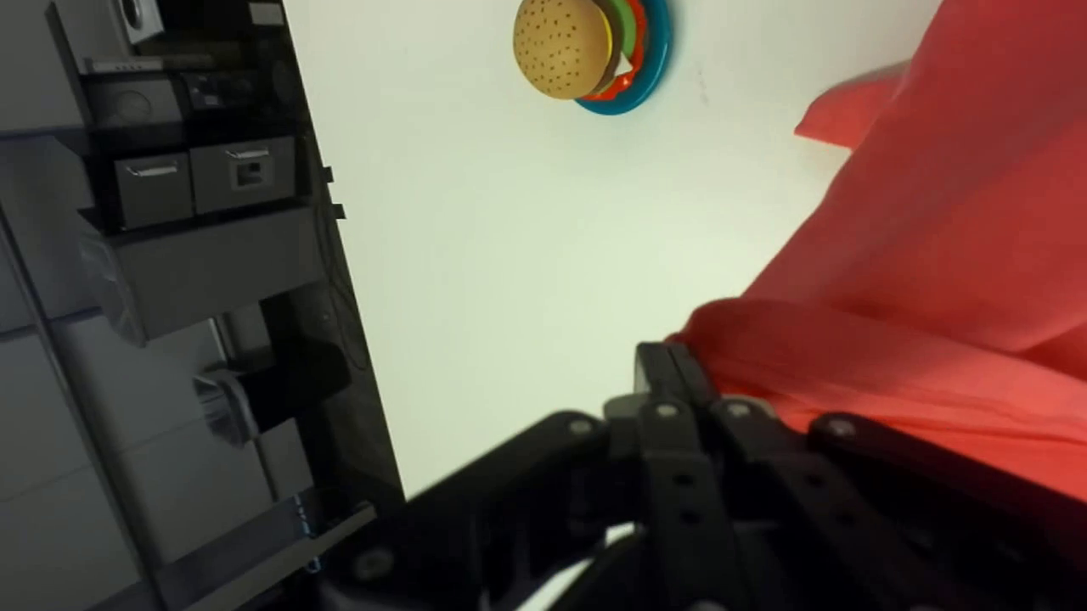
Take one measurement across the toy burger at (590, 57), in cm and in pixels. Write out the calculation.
Physical size ≈ 9.3 cm
Opposite edges: (515, 57), (667, 57)
Size in the image = 667 − 515 = 152 px
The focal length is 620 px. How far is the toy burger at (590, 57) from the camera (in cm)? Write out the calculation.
Distance from the camera = focal length × physical size / size in the image = 620 × 9.3 / 152 = 37.9 cm
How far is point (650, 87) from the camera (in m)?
0.397
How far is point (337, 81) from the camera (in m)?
0.646
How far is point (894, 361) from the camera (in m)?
0.155
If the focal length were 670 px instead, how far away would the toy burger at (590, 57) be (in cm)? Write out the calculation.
Distance from the camera = focal length × physical size / size in the image = 670 × 9.3 / 152 = 41.0 cm
